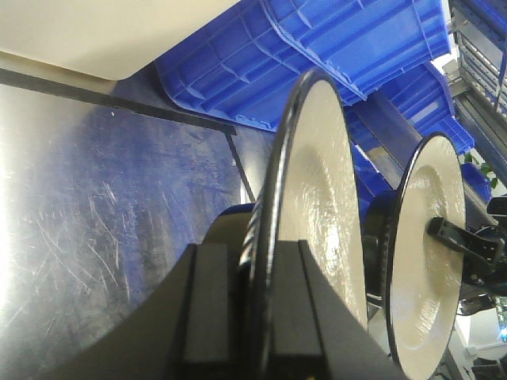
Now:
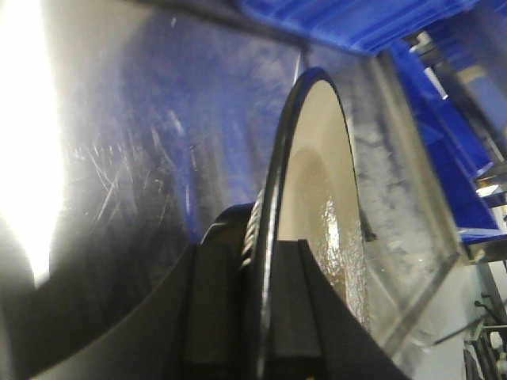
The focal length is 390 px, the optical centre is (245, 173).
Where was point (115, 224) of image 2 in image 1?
[55, 273]
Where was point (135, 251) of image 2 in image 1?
[69, 296]
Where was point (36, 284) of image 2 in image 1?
out of view
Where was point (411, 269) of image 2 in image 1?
hidden
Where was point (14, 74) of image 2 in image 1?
out of view
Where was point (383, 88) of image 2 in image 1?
hidden
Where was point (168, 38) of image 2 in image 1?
[107, 127]
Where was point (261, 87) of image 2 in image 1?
[188, 164]
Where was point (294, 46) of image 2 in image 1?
[218, 131]
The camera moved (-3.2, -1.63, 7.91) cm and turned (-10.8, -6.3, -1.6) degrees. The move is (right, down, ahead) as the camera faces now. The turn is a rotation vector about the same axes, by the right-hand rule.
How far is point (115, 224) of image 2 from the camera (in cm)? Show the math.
In image 1: (55, 273)
Lens distortion: small
Corrected for the turn = (55, 273) rotated by (10.8, 6.3, 1.6) degrees = (108, 190)
Disparity in y = 190 - 224 = -34 px
Pixels from centre = 190 - 173 = 17 px
Depth = (focal length * move down - pixels from centre * move ahead) / disparity = (390 * (-1.63) - 17 * 7.91) / (-34) = (-635.7 - 134.47) / (-34) = -770.17 / (-34) = 22.7 cm
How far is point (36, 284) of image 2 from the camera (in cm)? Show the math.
In image 1: out of view, so can't triangulate
Estimated depth ~ 19.0 cm
